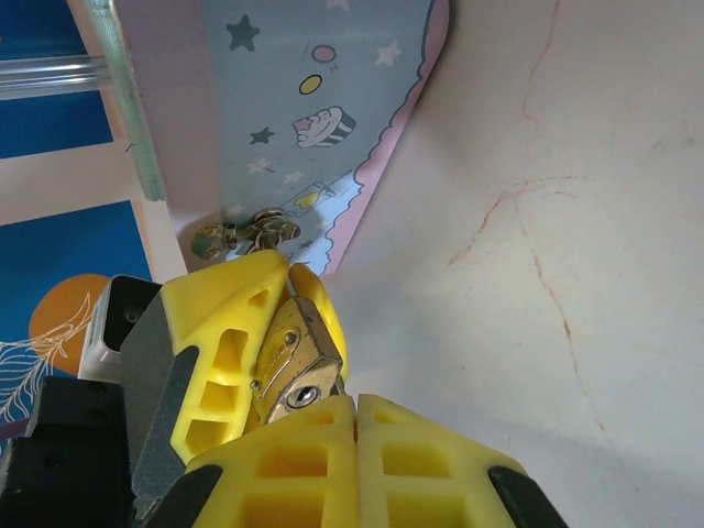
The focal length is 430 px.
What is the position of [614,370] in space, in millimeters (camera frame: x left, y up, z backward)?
(-56, -23, -91)

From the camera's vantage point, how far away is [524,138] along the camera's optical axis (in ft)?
0.317

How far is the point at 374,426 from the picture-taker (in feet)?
0.251

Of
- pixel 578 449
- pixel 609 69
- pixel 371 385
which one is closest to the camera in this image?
pixel 609 69

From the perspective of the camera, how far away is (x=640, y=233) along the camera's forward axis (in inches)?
3.06

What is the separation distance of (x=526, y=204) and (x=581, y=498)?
0.077m

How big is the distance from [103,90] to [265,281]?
2.711 feet

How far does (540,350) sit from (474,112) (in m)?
0.063

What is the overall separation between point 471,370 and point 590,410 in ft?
0.146

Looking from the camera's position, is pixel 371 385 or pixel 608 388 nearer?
pixel 608 388

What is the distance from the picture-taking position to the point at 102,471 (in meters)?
0.131

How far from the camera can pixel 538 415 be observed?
4.58 inches

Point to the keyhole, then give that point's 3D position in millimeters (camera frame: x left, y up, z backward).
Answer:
(303, 394), at (12, -35, -116)

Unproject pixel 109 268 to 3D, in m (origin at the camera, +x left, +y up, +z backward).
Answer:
(0.400, -0.011, -0.716)

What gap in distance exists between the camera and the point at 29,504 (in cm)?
11.7

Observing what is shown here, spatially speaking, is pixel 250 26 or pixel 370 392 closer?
pixel 250 26

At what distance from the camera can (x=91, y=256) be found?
71.0 centimetres

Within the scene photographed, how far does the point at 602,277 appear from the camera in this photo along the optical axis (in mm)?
88

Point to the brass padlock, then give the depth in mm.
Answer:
[288,354], 116 mm
